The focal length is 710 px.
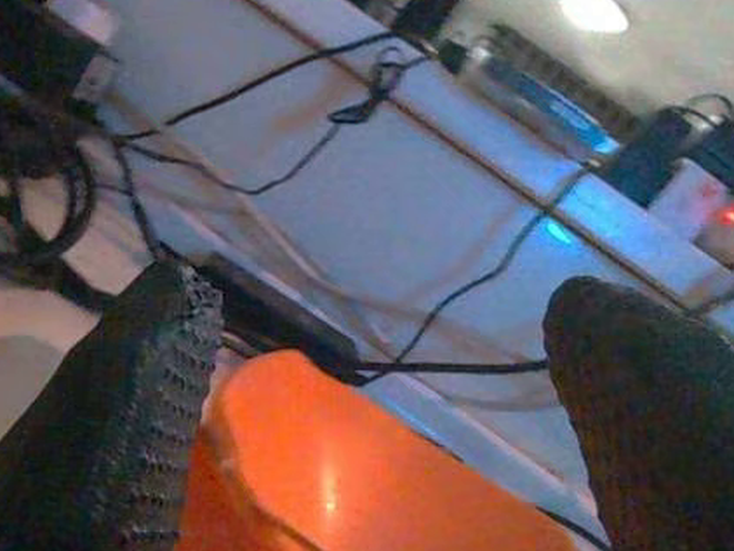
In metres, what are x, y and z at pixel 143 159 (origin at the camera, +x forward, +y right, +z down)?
(0.542, -0.178, -0.091)

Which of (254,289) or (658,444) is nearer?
(658,444)

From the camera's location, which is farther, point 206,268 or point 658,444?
point 206,268

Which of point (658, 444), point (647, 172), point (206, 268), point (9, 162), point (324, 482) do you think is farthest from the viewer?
point (647, 172)

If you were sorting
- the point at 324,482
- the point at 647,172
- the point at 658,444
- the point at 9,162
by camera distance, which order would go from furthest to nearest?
the point at 647,172, the point at 9,162, the point at 324,482, the point at 658,444

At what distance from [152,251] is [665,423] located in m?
0.475

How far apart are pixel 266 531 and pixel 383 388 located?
0.395 m

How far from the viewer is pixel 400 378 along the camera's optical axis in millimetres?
564

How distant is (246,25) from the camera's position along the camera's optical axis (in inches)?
21.10

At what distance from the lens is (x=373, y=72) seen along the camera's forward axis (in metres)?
0.490

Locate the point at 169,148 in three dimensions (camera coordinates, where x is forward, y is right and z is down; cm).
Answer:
(54.3, -15.7, -9.9)

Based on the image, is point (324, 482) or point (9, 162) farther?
point (9, 162)

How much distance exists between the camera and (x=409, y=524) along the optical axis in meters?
0.322

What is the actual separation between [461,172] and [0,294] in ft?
1.106

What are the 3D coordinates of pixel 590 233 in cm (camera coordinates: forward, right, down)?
(53.5, 16.6, -3.0)

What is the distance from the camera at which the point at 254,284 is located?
1.728ft

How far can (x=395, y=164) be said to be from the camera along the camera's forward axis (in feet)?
1.772

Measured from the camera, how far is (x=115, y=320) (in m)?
0.080

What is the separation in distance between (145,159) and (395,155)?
19.8 cm

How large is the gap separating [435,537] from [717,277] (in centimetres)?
32.7

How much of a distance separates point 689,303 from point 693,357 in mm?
500

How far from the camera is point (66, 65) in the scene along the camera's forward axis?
1.501ft

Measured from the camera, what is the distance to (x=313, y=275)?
0.550m
